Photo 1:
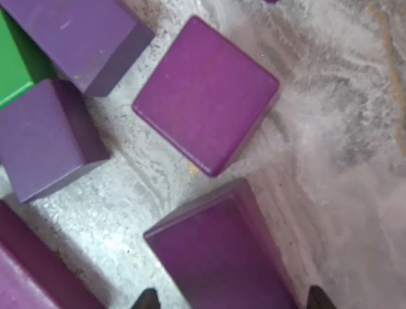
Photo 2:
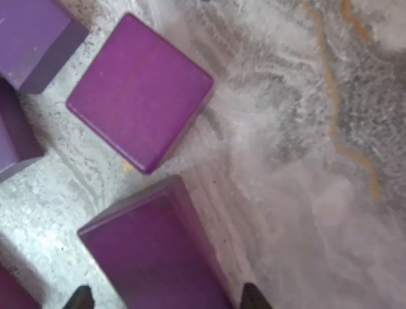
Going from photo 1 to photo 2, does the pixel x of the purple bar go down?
Yes
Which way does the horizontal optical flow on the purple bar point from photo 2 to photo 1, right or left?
Right
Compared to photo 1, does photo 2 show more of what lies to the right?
Yes
